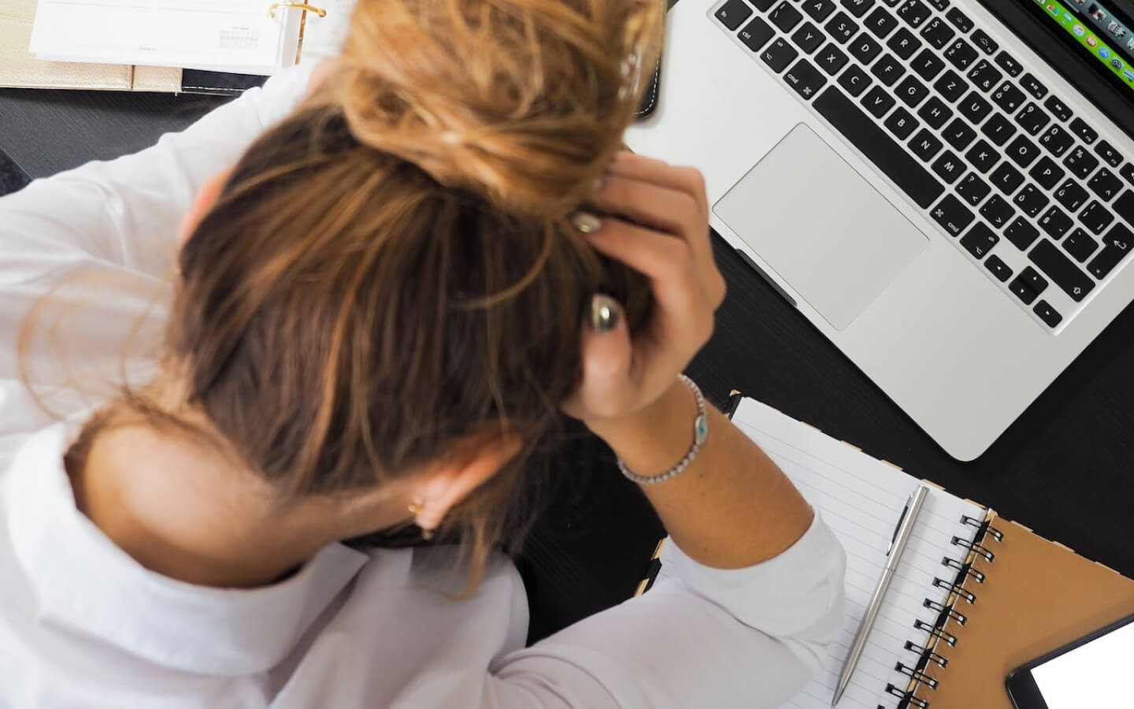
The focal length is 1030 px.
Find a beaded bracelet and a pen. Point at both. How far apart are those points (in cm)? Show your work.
Beaded bracelet: pixel (693, 449), depth ≈ 52.9 cm
Pen: pixel (881, 585), depth ≈ 58.3 cm
Difference across the image ≈ 13.9 cm
Depth difference = 58.3 − 52.9 = 5.4 cm
Total distance = √(difference across the image² + depth difference²) = √(13.9² + 5.4²) = 14.9 cm
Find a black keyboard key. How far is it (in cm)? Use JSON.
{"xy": [879, 147], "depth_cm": 62.2}
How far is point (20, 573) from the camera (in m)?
0.432
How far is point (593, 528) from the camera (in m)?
0.608
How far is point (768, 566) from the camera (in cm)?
53.4
